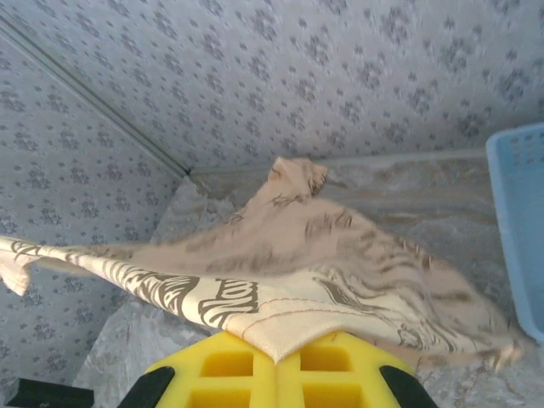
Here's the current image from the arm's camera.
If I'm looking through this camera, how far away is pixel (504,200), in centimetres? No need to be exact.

38

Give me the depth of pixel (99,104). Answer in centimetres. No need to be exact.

83

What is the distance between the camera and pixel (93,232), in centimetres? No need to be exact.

84

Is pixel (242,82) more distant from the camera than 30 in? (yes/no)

No.

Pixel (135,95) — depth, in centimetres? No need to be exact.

77

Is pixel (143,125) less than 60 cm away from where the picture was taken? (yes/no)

No.

